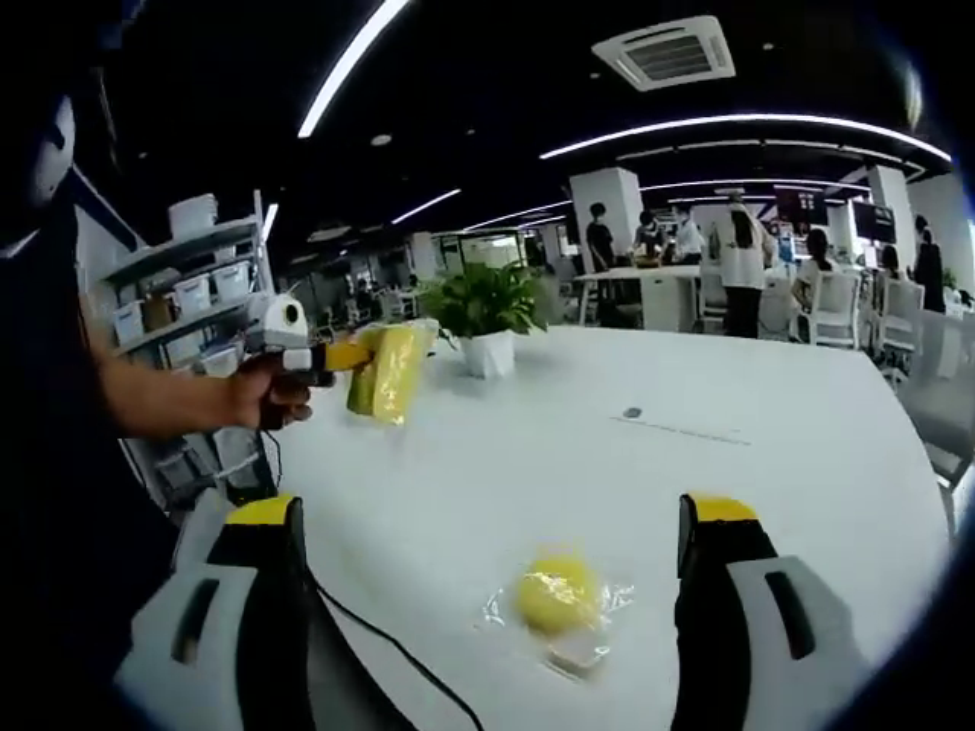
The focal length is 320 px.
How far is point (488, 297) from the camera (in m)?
0.84
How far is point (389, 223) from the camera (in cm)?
531.4
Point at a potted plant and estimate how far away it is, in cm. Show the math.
Position in the image: (485, 303)
Edges: (458, 338), (534, 280)
Size in the image = sqrt((534 - 458)**2 + (338 - 280)**2) = 96 px
Physical size ~ 26.8 cm
Depth = focal length * physical size / size in the image = 320 * 26.8 / 96 = 89.3 cm
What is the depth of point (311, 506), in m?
0.45
